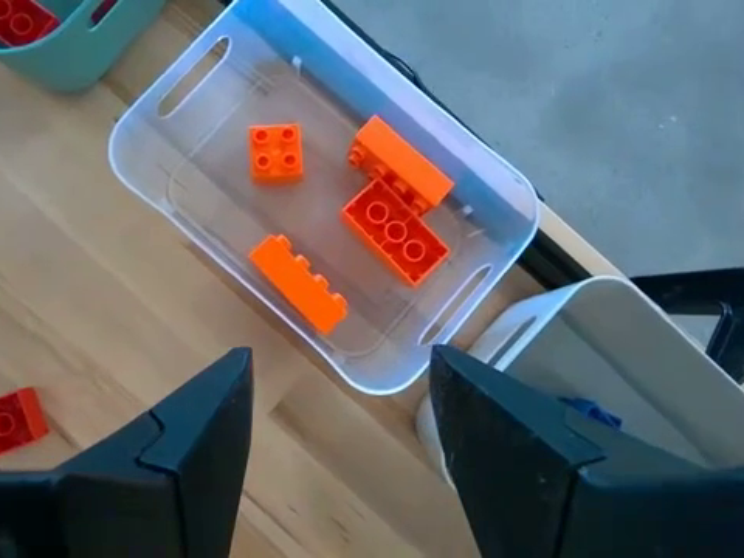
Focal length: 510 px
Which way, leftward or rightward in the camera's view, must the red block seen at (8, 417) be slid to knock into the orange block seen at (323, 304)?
Rightward.
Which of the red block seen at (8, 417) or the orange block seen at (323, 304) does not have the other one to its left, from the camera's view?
The red block.
